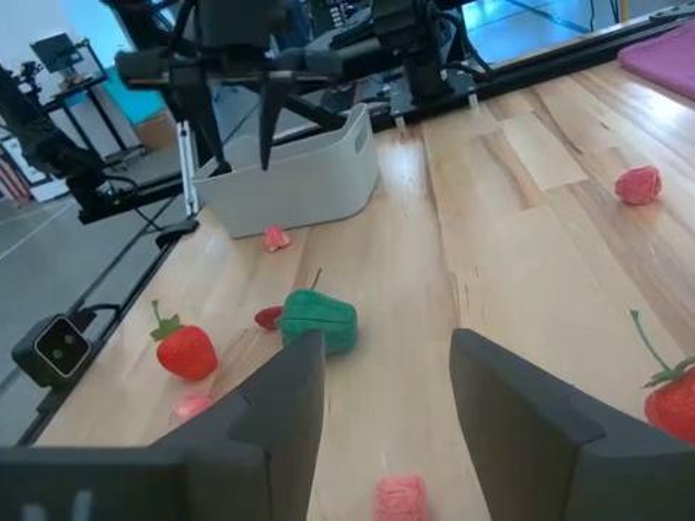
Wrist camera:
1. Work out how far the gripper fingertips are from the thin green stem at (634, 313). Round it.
22 cm
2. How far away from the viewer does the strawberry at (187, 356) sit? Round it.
35 cm
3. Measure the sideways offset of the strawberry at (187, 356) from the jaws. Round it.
left: 13 cm
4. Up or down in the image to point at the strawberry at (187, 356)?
down
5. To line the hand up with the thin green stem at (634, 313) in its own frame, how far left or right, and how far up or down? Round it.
right: 15 cm / down: 6 cm
